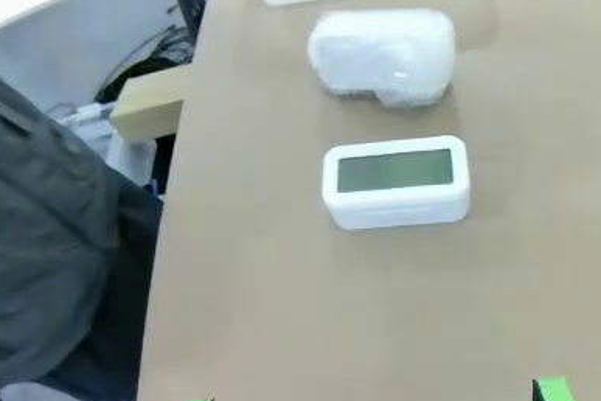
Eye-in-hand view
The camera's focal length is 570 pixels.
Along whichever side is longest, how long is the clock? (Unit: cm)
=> 13.3 cm
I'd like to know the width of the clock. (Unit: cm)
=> 8.2 cm
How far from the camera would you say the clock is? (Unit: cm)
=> 51.5 cm
